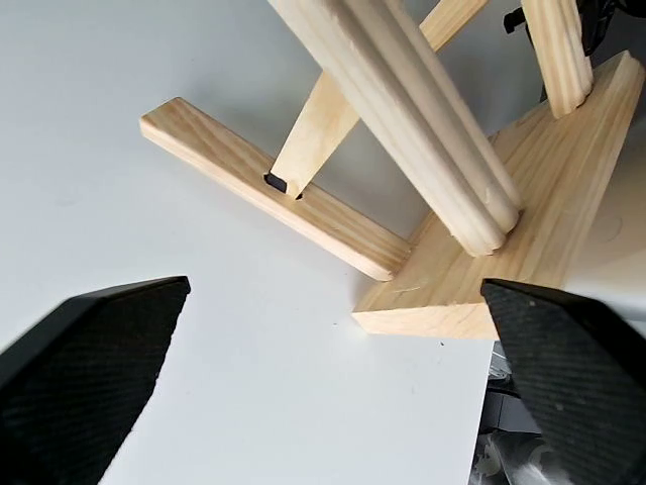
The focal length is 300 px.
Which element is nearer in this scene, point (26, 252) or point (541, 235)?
point (541, 235)

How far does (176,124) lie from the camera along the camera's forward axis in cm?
21.9

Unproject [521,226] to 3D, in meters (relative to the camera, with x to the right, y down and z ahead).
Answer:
(0.090, -0.018, 0.145)

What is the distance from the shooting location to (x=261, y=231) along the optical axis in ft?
0.830

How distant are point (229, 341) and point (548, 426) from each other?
0.633 ft

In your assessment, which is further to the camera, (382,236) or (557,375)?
(382,236)

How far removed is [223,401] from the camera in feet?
0.664

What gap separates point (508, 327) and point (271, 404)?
17.5 centimetres

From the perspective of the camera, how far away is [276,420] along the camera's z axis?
0.679ft

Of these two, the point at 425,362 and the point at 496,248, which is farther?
the point at 425,362

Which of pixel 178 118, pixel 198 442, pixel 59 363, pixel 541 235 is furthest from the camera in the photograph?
pixel 178 118

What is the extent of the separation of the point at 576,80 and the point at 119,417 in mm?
277

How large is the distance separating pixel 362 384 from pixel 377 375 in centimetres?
1.4

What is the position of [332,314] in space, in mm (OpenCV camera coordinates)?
(2, 40, 245)

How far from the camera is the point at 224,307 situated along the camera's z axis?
0.224 meters

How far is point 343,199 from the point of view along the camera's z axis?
11.28 inches

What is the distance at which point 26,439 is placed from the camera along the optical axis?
0.151 feet

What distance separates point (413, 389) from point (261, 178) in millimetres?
200

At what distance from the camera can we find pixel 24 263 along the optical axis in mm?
198

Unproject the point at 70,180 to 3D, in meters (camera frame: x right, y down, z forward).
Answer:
(-0.192, -0.063, 0.226)

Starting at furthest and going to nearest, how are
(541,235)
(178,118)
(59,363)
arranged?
1. (178,118)
2. (541,235)
3. (59,363)

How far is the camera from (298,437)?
208 mm

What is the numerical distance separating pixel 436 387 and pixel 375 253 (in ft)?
0.393
